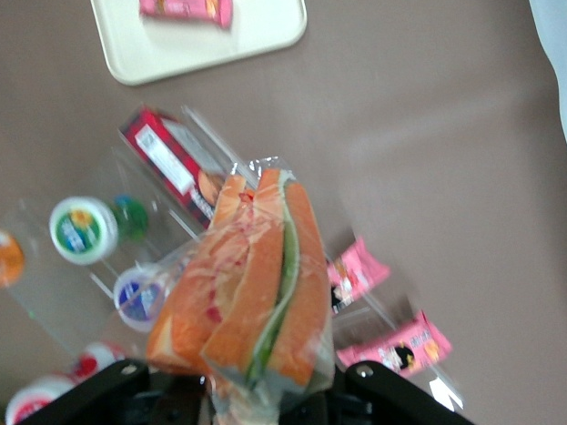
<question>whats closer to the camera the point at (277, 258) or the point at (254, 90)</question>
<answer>the point at (277, 258)</answer>
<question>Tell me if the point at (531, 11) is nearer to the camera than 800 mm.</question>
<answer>yes</answer>
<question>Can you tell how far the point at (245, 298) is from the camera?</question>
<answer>approximately 106 mm</answer>
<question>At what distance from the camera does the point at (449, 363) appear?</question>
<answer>approximately 472 mm</answer>
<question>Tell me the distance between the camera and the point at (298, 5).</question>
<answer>approximately 440 mm</answer>
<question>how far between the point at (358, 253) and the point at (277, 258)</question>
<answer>approximately 301 mm</answer>
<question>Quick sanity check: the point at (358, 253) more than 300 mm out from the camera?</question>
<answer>yes</answer>
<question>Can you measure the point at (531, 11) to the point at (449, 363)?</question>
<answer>approximately 464 mm</answer>
